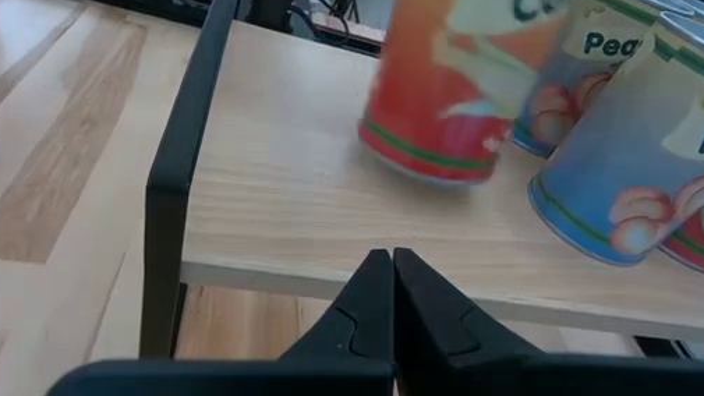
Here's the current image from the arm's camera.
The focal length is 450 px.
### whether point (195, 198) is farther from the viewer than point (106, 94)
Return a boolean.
False

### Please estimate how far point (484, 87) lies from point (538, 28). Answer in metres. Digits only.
0.028

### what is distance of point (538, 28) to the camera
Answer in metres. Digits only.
0.171

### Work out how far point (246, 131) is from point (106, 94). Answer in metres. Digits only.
0.300

